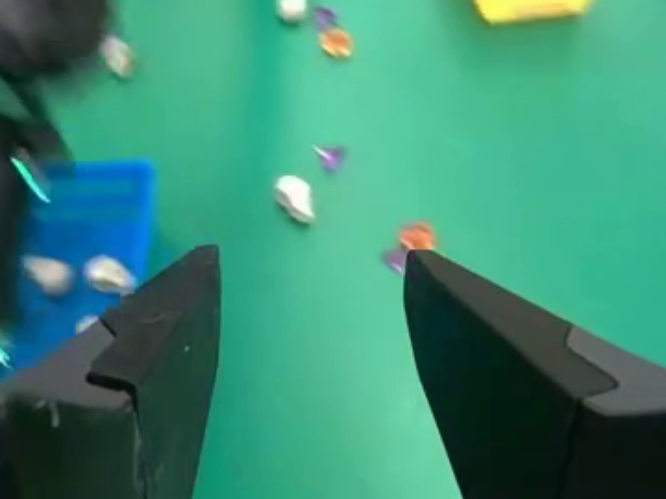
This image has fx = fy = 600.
Quick one: lateral offset from the jaws to the blue tray near (98, 213)? Answer in meters.
Answer: 0.126 m to the left
Would the gripper still be short of the blue tray near (98, 213) after advancing 0.63 m in the direction it points? True or false?
Answer: false
